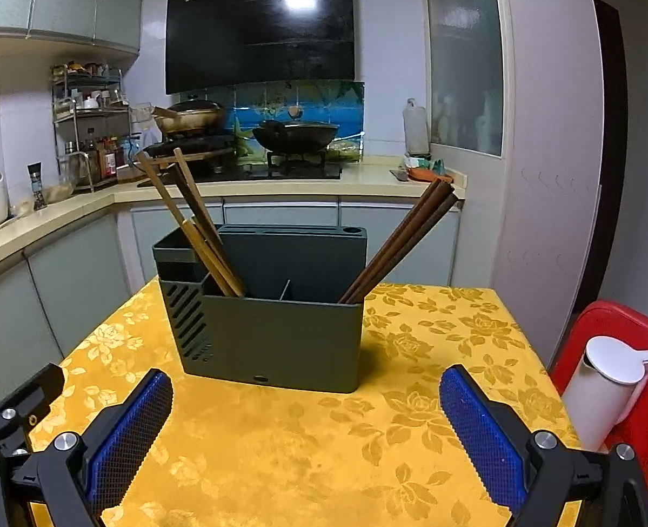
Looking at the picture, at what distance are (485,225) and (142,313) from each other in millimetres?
809

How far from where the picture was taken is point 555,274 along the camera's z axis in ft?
2.432

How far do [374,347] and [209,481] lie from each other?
26.0 cm

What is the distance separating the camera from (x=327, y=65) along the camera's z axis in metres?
1.194

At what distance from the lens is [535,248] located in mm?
720

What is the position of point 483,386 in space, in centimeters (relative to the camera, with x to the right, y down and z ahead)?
(18.9, 14.0, 33.9)

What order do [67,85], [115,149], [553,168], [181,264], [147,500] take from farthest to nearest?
[115,149]
[67,85]
[553,168]
[181,264]
[147,500]

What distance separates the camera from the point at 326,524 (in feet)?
0.653

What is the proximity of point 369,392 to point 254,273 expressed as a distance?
0.585ft

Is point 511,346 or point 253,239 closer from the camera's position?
point 253,239

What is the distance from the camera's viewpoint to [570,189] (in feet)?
2.137

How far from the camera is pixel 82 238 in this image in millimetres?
863

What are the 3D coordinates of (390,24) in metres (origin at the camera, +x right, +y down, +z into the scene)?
(0.314, -1.079, 1.200)

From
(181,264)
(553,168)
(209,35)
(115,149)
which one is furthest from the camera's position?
(115,149)

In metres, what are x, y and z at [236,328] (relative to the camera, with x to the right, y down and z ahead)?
(-0.087, 0.065, 0.321)

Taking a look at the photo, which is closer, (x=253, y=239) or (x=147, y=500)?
(x=147, y=500)

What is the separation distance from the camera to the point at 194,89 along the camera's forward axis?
48.85 inches

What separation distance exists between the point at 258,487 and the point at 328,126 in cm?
110.1

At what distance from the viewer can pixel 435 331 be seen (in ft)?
1.462

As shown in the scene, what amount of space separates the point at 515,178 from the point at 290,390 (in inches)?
26.24

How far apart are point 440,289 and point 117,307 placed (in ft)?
3.609

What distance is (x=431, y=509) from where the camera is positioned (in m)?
0.206
